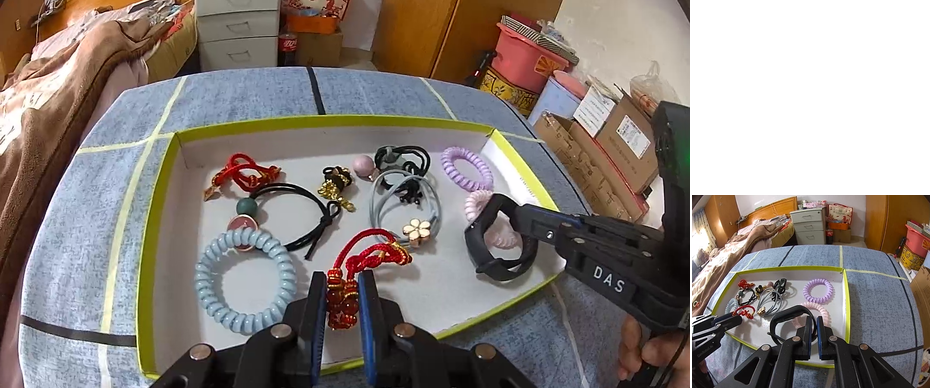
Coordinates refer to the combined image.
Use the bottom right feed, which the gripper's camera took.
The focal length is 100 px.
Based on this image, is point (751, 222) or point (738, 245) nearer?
point (738, 245)

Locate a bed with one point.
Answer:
(733, 239)

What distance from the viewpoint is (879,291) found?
15.7cm

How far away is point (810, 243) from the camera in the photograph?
48.79 inches

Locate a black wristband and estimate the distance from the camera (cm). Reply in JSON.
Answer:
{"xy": [788, 316], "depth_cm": 12.7}

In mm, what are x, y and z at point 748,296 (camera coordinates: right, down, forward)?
(-143, 11, 193)

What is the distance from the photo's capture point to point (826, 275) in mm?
179

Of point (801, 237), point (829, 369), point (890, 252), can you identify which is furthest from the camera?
point (801, 237)

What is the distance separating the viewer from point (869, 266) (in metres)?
0.201

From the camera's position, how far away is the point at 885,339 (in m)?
0.103

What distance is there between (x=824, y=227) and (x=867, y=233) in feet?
2.049

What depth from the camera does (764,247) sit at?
2.301ft

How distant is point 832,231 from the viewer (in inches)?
46.68

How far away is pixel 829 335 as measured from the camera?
0.275 feet

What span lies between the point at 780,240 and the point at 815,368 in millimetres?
1127

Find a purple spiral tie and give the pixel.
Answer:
(817,290)

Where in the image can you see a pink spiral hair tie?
[818, 308]

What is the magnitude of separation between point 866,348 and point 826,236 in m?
1.439

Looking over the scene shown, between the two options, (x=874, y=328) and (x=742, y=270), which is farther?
(x=742, y=270)

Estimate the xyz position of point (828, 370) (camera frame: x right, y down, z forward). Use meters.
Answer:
(0.022, 0.101, 0.095)

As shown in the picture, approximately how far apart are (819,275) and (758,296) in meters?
0.130
